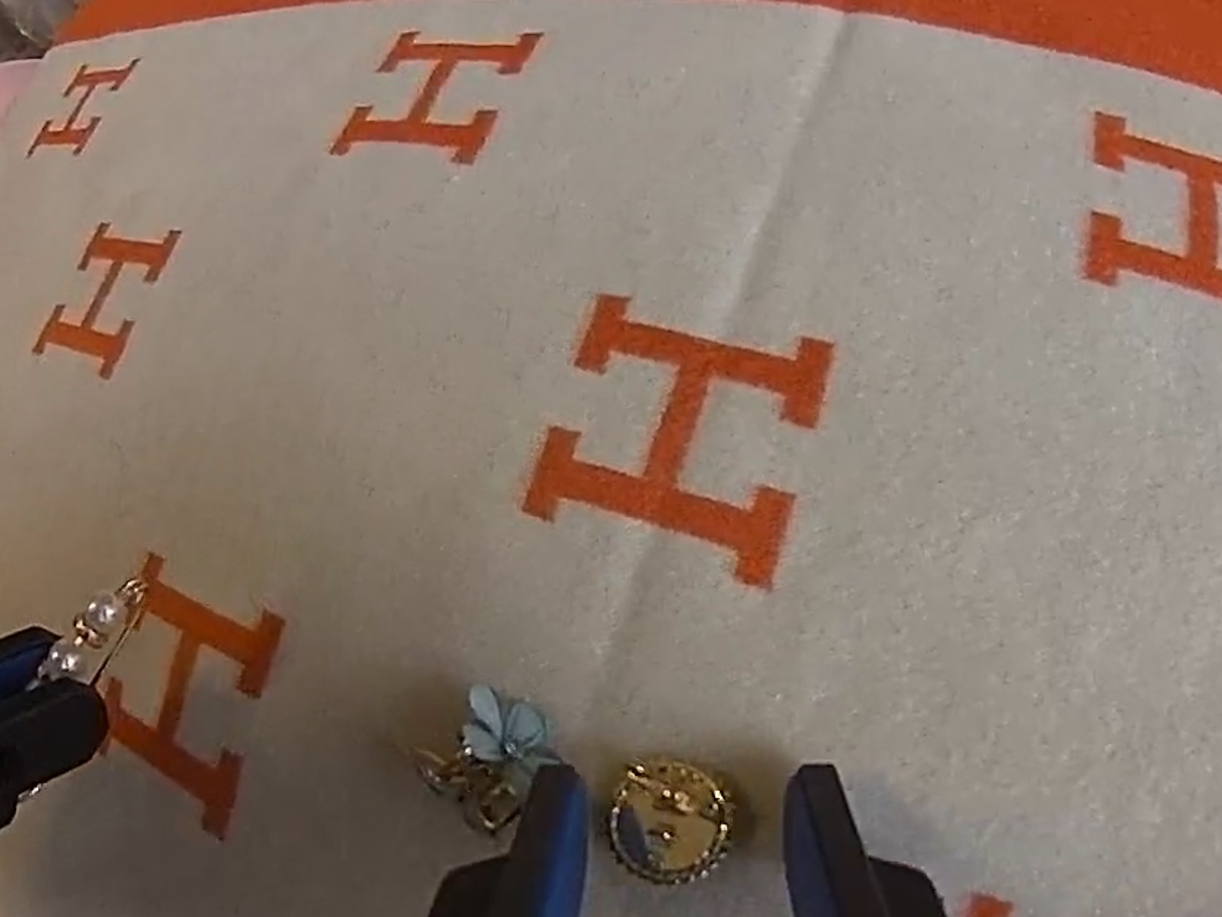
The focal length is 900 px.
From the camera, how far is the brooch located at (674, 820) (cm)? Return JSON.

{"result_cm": 13.0}

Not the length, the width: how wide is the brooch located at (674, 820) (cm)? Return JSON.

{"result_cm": 1.9}

